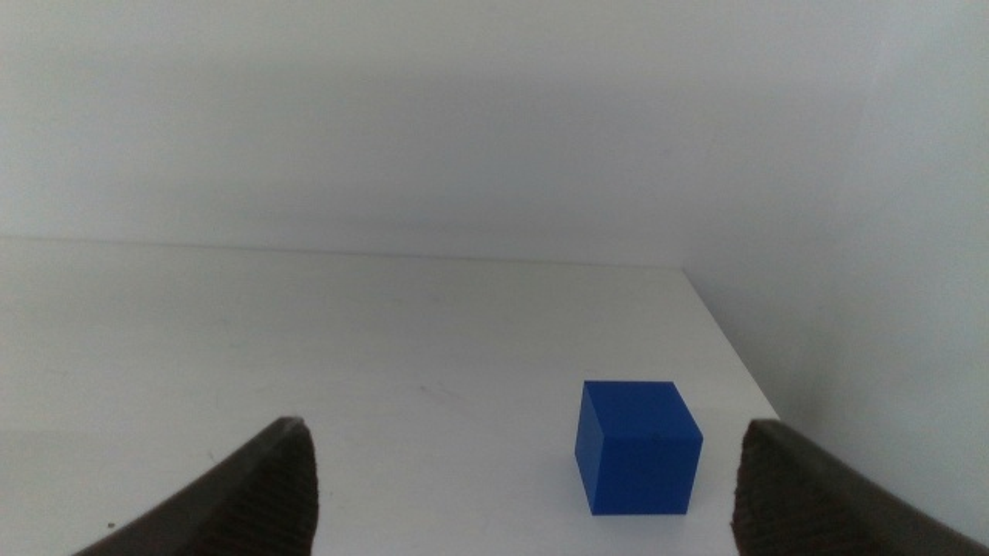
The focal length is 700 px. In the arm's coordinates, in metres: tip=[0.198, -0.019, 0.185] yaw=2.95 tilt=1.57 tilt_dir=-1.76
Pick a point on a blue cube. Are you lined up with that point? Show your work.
Blue cube: at (634, 448)
Where the gripper would land if it went straight down: below the image
Gap right in the image ≈ 0.067 m
Gap up in the image ≈ 0.186 m
Image right, in the arm's axes = (cos(yaw), sin(yaw)) = (cos(2.95), sin(2.95)) = (-0.982, 0.190)
Image up, in the arm's axes = (-sin(yaw), cos(yaw)) = (-0.190, -0.982)
Move = gap right × image right + gap up × image up = 0.067 × (-0.982, 0.190) + 0.186 × (-0.190, -0.982) = (-0.101, -0.170) m
Target = tip + move = (0.198, -0.019) + (-0.101, -0.170) = (0.097, -0.189) m
Length of the move = √((-0.101)² + (-0.170)²) = 0.198 m
Lined up (within 0.02 m)? 0.198 ≥ 0.02, so no
